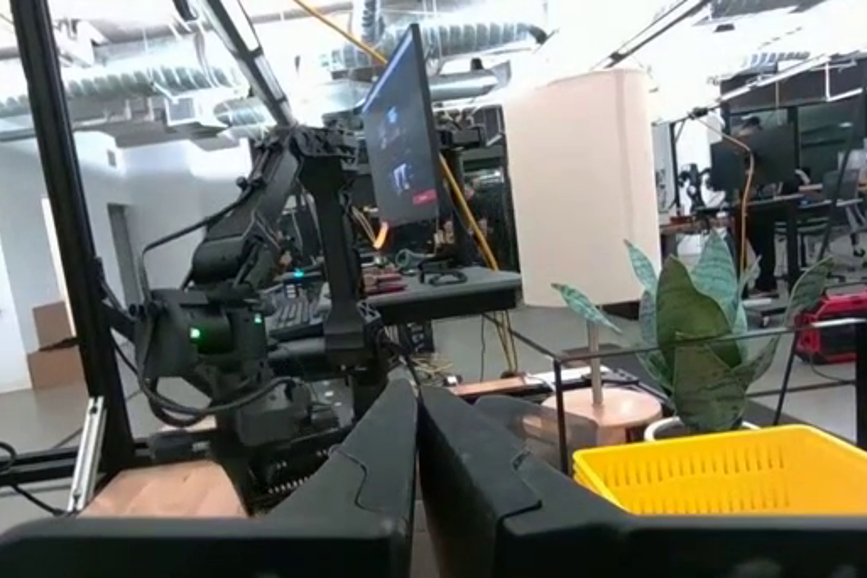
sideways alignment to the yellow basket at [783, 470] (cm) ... right by 26
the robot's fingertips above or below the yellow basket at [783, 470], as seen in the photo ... above
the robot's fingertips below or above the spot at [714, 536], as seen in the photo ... above
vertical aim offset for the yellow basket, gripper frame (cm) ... down by 17
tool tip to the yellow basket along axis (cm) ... 20
